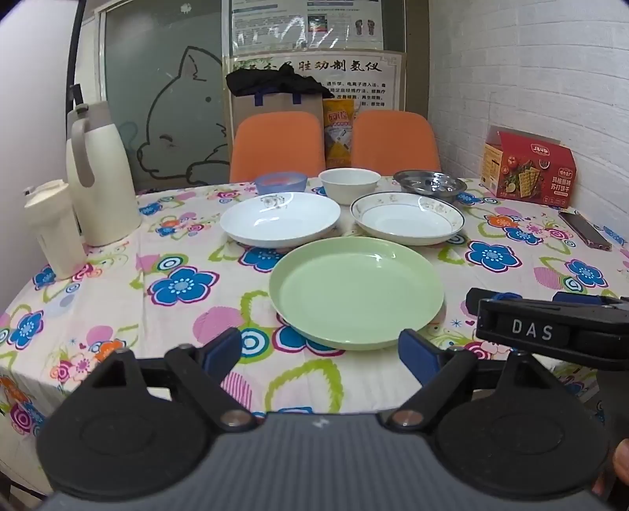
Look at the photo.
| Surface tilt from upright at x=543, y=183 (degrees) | 1 |
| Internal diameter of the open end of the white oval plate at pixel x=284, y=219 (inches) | 6.6 |
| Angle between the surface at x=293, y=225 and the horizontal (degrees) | 3 |
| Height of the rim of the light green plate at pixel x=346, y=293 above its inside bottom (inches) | 0.6 |
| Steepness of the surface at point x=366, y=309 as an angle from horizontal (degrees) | 1 |
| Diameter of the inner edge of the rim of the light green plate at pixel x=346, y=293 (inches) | 6.7 |
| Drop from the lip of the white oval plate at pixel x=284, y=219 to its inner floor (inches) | 1.1 |
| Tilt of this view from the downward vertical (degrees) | 59 |
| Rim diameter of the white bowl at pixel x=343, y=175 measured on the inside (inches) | 4.0 |
